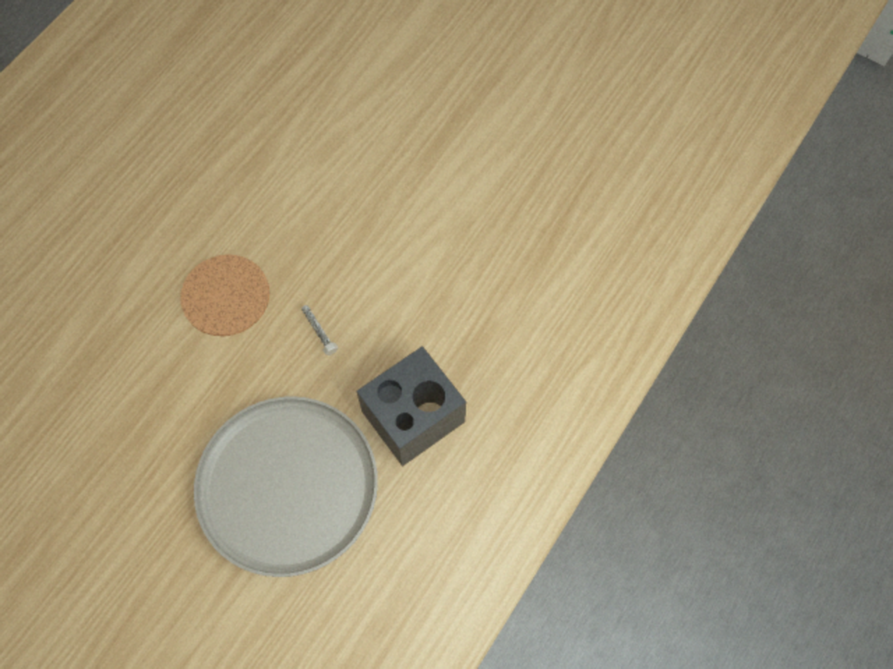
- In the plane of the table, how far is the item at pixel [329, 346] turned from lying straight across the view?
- about 58 degrees
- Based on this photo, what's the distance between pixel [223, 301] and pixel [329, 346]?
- about 12.0 cm
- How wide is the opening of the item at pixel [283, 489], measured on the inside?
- about 16.2 cm
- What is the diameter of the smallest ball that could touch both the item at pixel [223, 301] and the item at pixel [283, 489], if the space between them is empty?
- about 8.1 cm
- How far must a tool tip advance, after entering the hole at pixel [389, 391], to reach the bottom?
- about 1.5 cm
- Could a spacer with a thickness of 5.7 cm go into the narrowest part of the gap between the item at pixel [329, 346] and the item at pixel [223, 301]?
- no
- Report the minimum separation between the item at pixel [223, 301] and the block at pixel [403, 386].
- about 14.2 cm
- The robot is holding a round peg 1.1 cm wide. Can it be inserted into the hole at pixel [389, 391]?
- yes
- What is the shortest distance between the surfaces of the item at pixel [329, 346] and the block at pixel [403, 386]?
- about 6.5 cm
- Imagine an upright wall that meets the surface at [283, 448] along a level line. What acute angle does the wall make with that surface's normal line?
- about 0 degrees
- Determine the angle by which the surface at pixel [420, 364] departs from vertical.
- about 90 degrees
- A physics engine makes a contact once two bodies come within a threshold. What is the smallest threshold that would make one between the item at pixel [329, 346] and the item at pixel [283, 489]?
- about 4.9 cm
